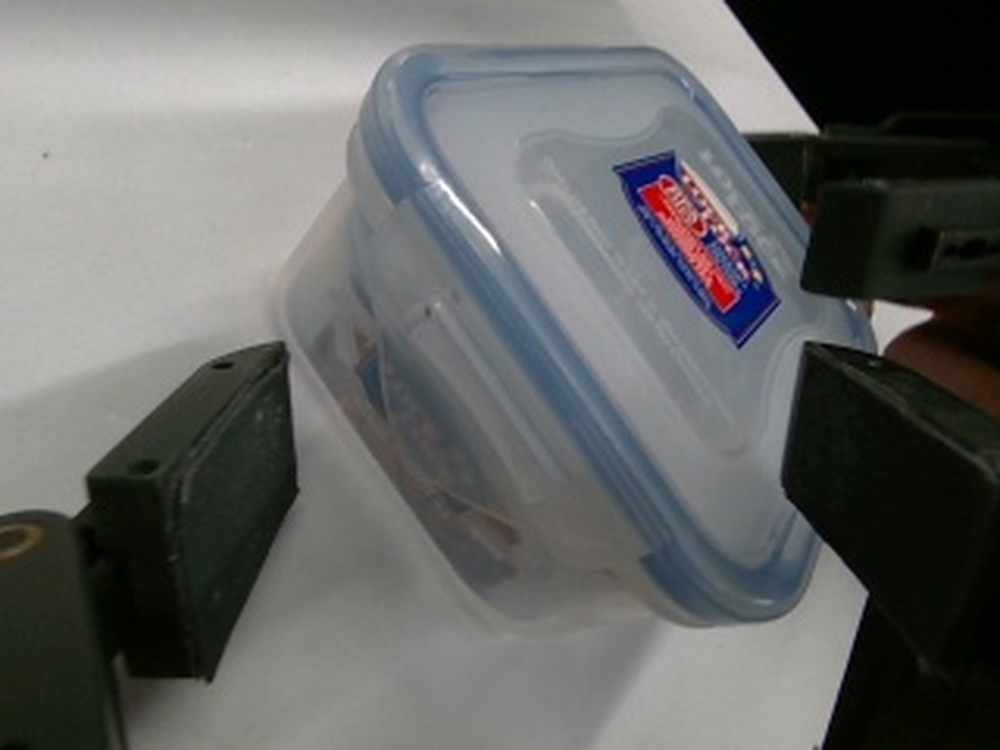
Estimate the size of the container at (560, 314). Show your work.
Real size ≈ 8.8 cm
Edge pixels: (391, 57), (772, 618)
Apparent size = √((772 - 391)² + (618 - 57)²) = 678 px
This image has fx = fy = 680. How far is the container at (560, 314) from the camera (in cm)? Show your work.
Distance = focal length · real size / apparent size = 680 · 8.8 / 678 = 8.8 cm
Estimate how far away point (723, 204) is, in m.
0.135
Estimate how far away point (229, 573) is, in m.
0.079
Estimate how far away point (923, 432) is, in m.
0.067
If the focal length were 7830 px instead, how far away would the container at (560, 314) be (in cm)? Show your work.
Distance = focal length · real size / apparent size = 7830 · 8.8 / 678 = 101.6 cm
